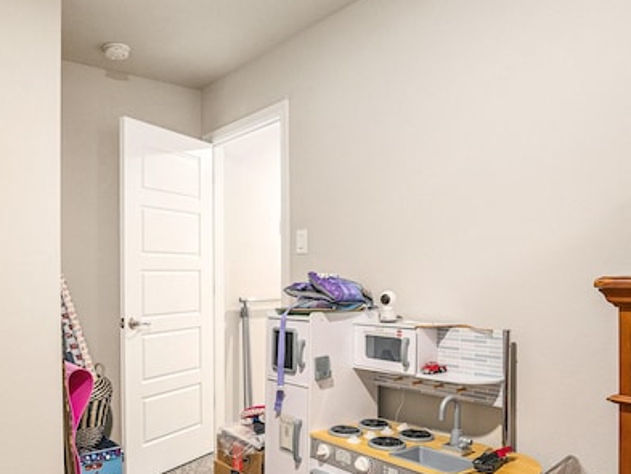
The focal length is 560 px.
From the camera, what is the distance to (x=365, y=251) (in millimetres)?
2857

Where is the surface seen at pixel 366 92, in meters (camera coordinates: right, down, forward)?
(0.25, -0.71, 2.89)

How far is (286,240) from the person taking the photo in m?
3.32

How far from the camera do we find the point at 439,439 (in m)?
2.34

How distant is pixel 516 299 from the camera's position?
2.25m

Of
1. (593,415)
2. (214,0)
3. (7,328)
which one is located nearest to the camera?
(593,415)

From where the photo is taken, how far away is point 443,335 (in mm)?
2376

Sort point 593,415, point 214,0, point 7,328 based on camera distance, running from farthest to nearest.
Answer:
1. point 214,0
2. point 7,328
3. point 593,415

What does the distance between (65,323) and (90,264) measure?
0.49 m

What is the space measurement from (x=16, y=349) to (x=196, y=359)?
146 centimetres

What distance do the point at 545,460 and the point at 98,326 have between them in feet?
8.85

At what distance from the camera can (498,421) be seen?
2.28 m

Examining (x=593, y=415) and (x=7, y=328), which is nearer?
(x=593, y=415)

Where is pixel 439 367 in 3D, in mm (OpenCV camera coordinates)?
(487, 522, 2290)

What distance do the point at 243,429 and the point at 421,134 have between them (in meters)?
1.73

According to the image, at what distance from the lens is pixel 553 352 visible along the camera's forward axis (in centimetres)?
213

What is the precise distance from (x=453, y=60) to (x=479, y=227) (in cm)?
73

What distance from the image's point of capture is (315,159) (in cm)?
315

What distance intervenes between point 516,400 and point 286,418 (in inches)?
37.3

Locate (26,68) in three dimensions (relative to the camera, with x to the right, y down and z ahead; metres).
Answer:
(-1.36, -0.79, 2.56)

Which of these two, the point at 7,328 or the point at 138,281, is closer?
the point at 7,328

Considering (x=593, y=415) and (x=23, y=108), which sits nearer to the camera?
(x=593, y=415)

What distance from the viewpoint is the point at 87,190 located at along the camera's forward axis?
3.57 m
